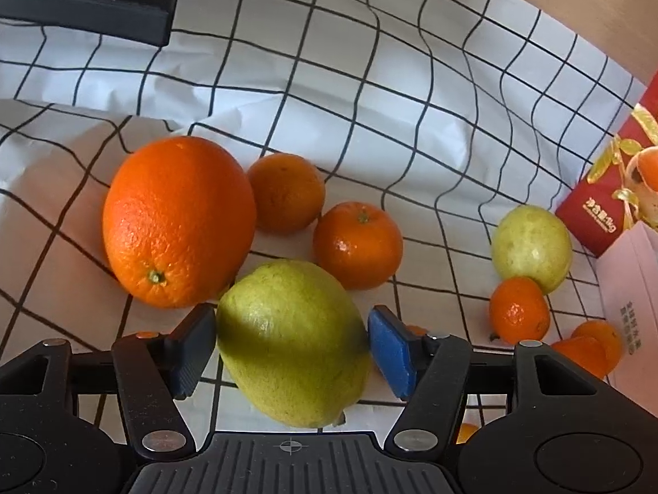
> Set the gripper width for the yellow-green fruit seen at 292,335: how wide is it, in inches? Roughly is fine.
My estimate is 2 inches.
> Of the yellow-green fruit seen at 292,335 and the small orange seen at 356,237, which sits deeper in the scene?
The small orange, it's more distant.
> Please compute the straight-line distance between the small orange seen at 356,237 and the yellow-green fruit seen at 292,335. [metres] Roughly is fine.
The distance is about 0.09 metres.
